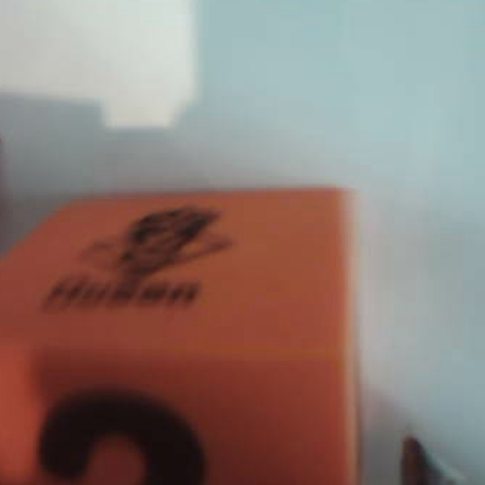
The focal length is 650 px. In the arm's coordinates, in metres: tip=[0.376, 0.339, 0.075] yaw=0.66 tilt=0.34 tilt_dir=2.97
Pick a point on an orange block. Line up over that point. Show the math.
Orange block: at (137, 383)
Going straight down, the gripper lands at: (257, 347)
Gap right in the picture ≈ 0.001 m
Gap up in the picture ≈ 0.024 m, ignoring height (the point only appears below the landing spot because of the viewpoint)
Picture right, in the arm's axes = (cos(yaw), sin(yaw)) = (cos(0.66), sin(0.66)) = (0.790, 0.613)
Picture up, in the arm's axes = (-sin(yaw), cos(yaw)) = (-0.613, 0.790)
Move = gap right × picture right + gap up × picture up = 0.001 × (0.790, 0.613) + 0.024 × (-0.613, 0.790) = (-0.014, 0.020) m
New position = tip + move = (0.376, 0.339) + (-0.014, 0.020) = (0.362, 0.359) m
Length of the move = √((-0.014)² + 0.020²) = 0.024 m
Lined up before moving (within 0.02 m)? 0.024 ≥ 0.02, so no
